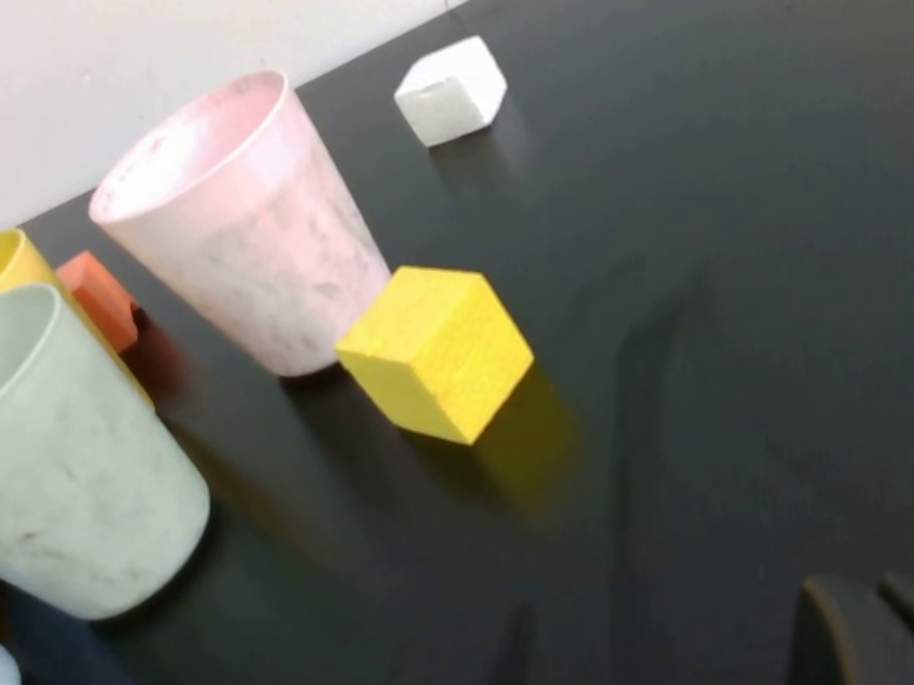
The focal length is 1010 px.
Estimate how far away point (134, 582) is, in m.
0.308
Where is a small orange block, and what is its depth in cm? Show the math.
Location: (97, 294)
Endpoints: (72, 259), (136, 340)
Size in the image = √((136 − 72)² + (340 − 259)²) = 103 px
Physical size ≈ 5.0 cm
Distance = focal length × physical size / size in the image = 1010 × 5.0 / 103 = 49.0 cm
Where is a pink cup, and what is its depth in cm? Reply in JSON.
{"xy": [253, 224], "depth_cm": 31.8}
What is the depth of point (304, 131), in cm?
32.7
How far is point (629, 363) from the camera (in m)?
0.286
